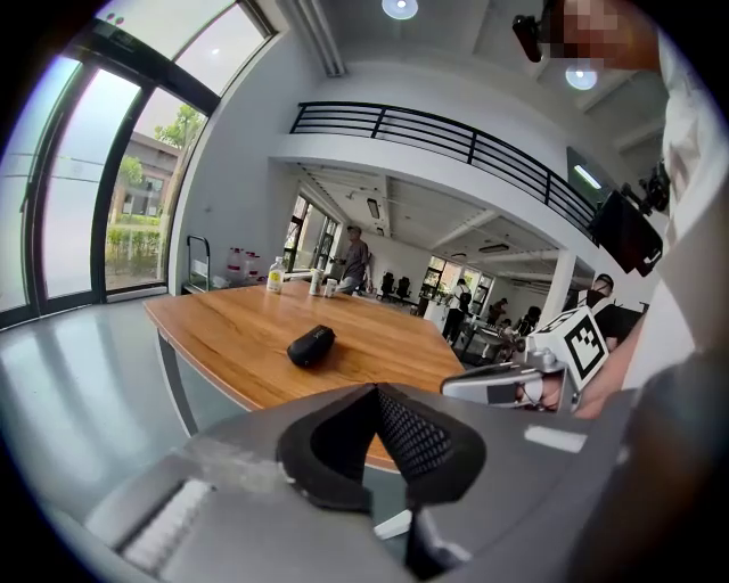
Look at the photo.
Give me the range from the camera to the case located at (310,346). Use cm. Roughly 37 cm
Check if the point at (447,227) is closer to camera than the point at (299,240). Yes
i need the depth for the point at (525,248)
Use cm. Roughly 279 cm
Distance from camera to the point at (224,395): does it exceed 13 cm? Yes
